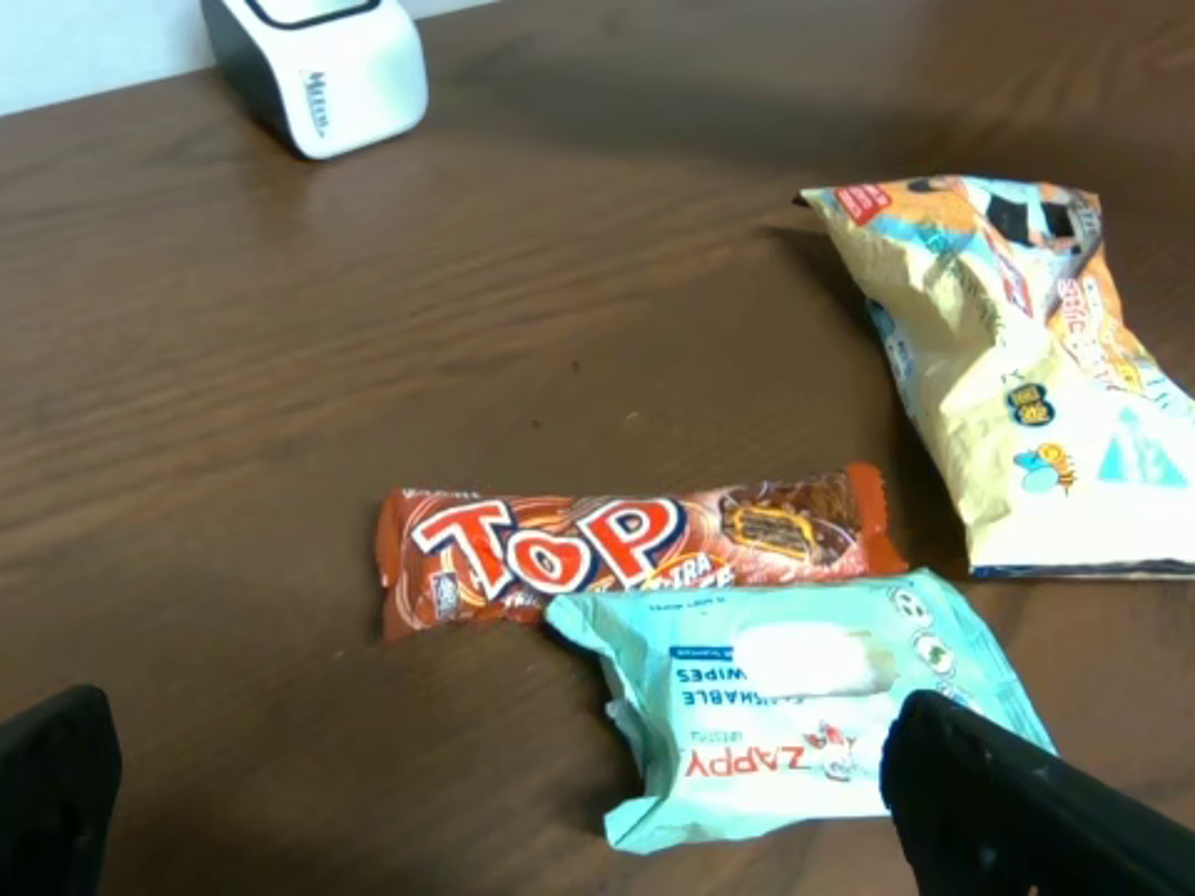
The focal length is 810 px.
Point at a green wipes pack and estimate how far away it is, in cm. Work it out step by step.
Location: (765, 675)
Opposite edges: (614, 722), (1006, 663)
Apparent size = √((1006 - 614)² + (722 - 663)²) = 396 px
Actual size ≈ 10.9 cm
Depth = focal length · actual size / apparent size = 810 · 10.9 / 396 = 22.3 cm
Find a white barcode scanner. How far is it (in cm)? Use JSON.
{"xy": [322, 58], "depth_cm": 41.2}
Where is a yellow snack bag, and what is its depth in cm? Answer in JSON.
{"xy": [1084, 459], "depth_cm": 24.5}
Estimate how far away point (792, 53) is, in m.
0.563
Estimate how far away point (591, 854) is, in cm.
21.2
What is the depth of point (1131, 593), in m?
0.270
